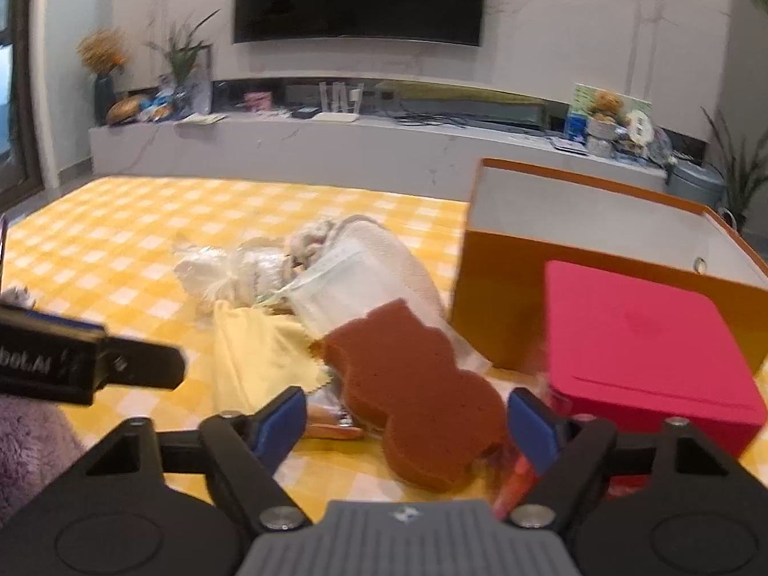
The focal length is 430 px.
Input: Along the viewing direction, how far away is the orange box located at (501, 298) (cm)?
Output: The orange box located at (501, 298) sits about 29.6 cm away.
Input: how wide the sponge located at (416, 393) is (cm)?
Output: Around 6.3 cm across.
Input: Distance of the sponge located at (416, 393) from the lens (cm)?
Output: It's 24.1 cm away.
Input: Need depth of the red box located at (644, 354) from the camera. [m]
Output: The red box located at (644, 354) sits about 0.168 m away.
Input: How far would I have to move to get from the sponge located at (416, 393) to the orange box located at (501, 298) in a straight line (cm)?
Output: Best guess: 9.8 cm.
